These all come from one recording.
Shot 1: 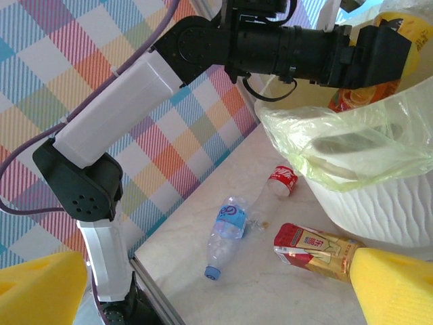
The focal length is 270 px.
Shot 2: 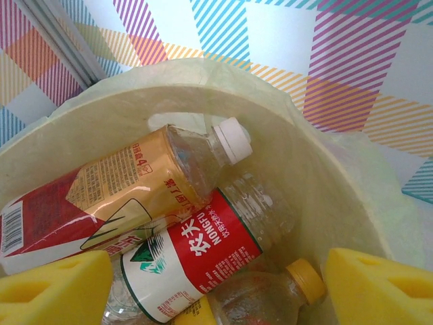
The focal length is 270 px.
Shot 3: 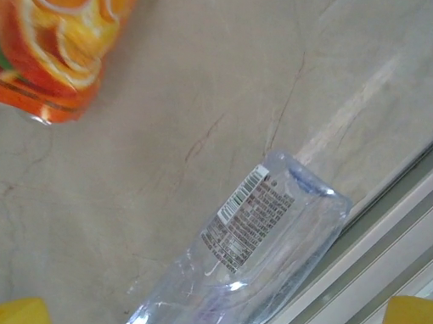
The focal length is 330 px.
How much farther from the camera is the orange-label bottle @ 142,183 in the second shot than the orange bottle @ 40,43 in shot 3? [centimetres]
5.5

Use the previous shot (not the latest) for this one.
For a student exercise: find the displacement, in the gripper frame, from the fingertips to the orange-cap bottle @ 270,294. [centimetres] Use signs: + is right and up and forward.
[3.8, -8.8, 5.5]

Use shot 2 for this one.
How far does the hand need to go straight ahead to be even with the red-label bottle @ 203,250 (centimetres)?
6.9

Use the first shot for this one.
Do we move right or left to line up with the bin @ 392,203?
right

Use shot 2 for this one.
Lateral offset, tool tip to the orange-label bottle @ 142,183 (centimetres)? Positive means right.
-4.6

